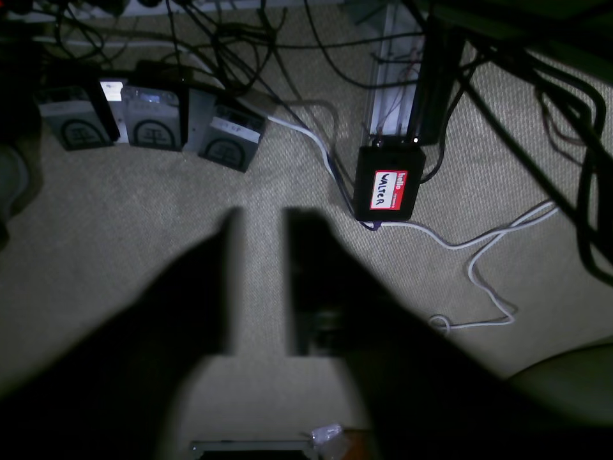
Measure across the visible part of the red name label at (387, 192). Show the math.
True size ≈ 6.9 cm
Edges: (385, 210), (391, 170)
Apparent size = √((391 - 385)² + (210 - 170)²) = 40 px
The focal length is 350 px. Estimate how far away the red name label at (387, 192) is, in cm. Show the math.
Distance = focal length × true size / apparent size = 350 × 6.9 / 40 = 60.4 cm
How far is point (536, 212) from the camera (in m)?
0.677
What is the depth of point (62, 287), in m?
0.801
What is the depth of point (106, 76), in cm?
51.8
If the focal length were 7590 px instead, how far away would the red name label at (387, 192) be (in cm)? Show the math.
Distance = focal length × true size / apparent size = 7590 × 6.9 / 40 = 1309.3 cm
